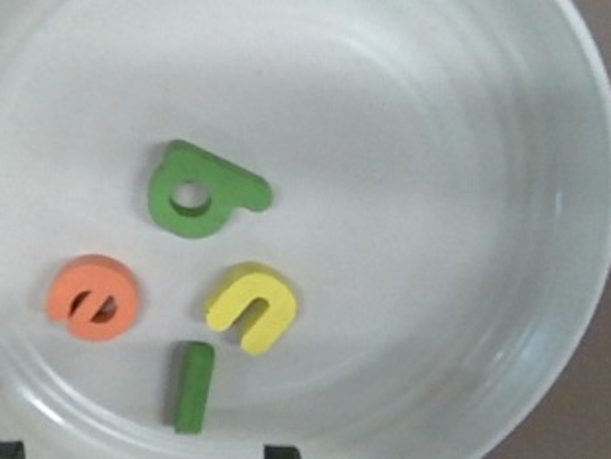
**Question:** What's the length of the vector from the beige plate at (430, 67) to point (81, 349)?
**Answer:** Straight line: 13.2 centimetres.

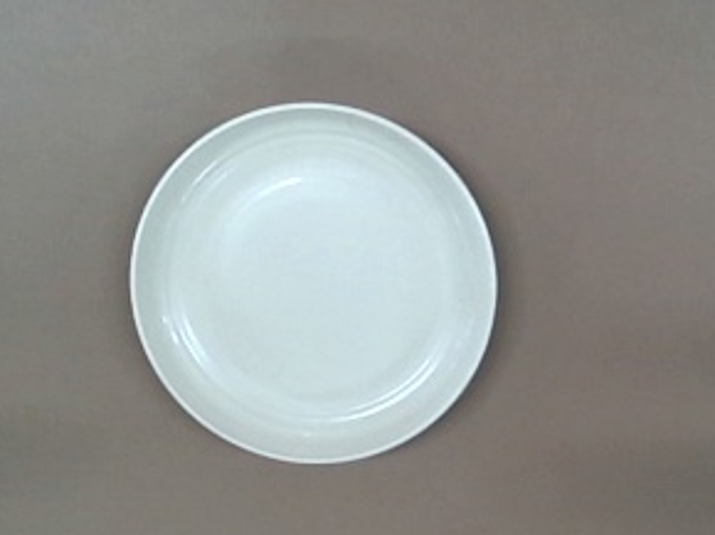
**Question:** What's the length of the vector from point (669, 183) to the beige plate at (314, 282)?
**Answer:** Straight line: 20.6 centimetres.

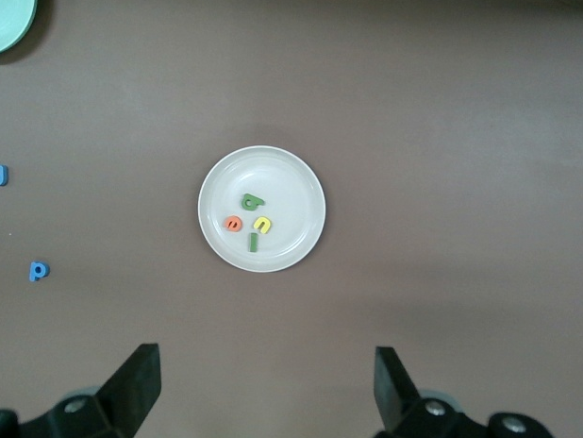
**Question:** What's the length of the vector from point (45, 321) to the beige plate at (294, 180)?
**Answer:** Straight line: 49.0 centimetres.

